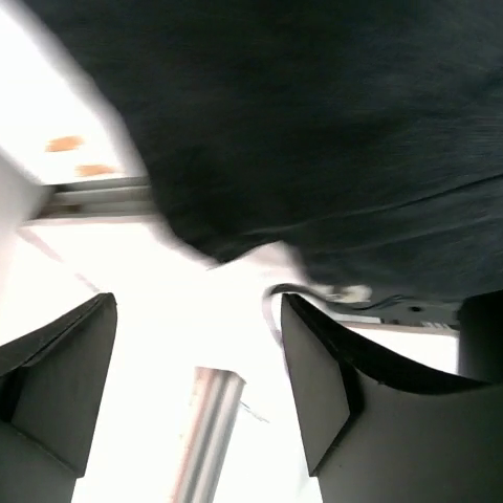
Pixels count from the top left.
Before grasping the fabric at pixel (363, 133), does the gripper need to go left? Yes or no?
no
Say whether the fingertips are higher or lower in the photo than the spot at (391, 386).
higher
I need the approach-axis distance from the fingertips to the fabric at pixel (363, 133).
29 mm
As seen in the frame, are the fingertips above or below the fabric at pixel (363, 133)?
below
